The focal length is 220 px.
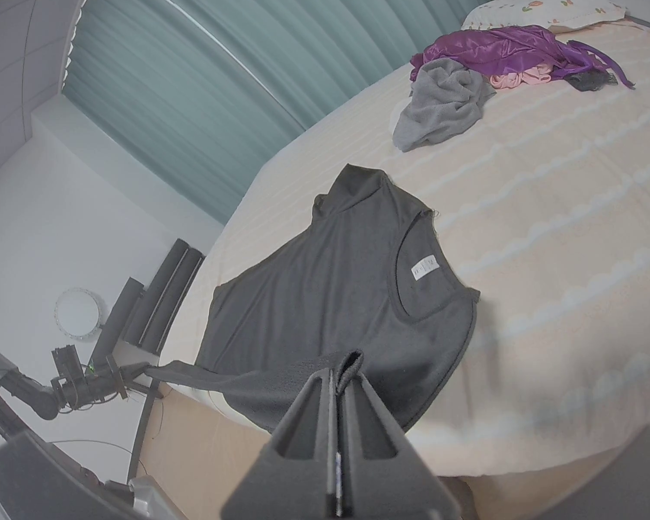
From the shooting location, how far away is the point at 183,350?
0.62m

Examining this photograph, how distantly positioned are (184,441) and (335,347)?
1.73 meters

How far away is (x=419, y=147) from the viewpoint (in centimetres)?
38.2

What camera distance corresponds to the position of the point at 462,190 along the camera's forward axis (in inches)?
10.50

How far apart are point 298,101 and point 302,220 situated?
135.1cm

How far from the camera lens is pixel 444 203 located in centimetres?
27.8

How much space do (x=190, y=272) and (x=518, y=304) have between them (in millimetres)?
2604

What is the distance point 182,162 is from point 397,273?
8.203 feet

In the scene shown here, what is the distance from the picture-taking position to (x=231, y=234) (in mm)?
970

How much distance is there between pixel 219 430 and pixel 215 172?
84.74 inches

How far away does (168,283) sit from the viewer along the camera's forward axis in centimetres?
201.7

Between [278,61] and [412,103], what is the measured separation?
4.546ft

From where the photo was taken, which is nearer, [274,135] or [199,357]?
[199,357]

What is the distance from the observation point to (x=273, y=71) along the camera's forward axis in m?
1.23

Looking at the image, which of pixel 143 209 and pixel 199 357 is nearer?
pixel 199 357

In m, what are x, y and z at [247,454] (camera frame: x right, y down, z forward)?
(-0.365, 0.901, 0.812)

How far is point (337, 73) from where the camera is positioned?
119.7 centimetres

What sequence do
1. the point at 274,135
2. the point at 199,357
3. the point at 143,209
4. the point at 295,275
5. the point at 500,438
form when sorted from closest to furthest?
the point at 500,438
the point at 295,275
the point at 199,357
the point at 274,135
the point at 143,209

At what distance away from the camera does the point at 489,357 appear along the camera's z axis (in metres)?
0.16

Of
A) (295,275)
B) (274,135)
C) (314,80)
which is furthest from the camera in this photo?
(274,135)

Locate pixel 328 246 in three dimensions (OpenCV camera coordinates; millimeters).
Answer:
(7, -23, 392)

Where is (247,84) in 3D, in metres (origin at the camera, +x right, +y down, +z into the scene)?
(-0.572, -1.269, 1.318)

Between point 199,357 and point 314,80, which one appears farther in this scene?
point 314,80
